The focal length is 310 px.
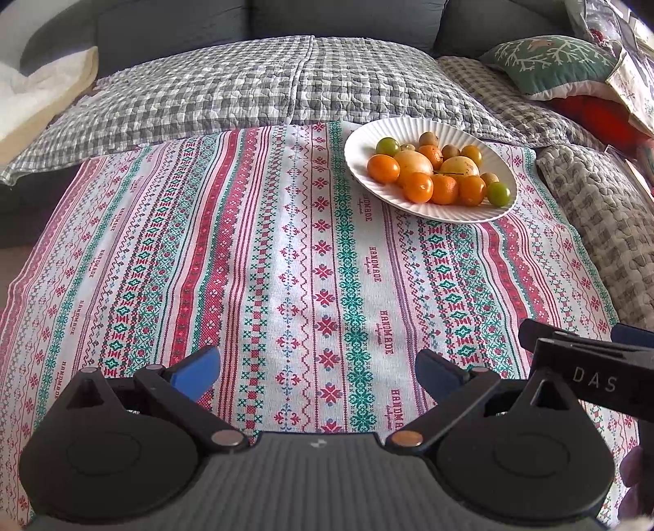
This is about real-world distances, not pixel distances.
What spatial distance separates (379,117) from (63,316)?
49.2cm

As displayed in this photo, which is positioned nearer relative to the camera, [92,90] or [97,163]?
[97,163]

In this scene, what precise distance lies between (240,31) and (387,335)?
943 mm

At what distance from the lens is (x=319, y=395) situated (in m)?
0.212

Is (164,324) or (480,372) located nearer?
(480,372)

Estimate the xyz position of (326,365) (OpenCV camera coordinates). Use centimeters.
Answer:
(0.7, 6.5, 22.6)

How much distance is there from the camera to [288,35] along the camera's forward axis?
0.673 m

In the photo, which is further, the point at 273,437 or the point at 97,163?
the point at 97,163

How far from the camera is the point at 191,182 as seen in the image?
35.2cm

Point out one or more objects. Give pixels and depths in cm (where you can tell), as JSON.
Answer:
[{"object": "cream blanket", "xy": [36, 98]}, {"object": "white ribbed plate", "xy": [360, 155], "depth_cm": 33.2}, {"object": "patterned cloth", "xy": [252, 262], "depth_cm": 27.4}]

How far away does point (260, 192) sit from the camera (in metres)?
0.334

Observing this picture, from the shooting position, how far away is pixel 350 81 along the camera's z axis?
0.412 metres

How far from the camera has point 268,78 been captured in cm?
40.8

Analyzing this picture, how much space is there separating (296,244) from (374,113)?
266mm

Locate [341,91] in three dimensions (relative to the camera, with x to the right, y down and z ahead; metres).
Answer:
(0.036, -0.291, 0.406)

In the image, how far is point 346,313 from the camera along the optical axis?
0.249 metres

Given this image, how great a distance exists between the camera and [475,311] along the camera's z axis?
247 millimetres

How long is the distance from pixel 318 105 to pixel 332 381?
1.269 ft
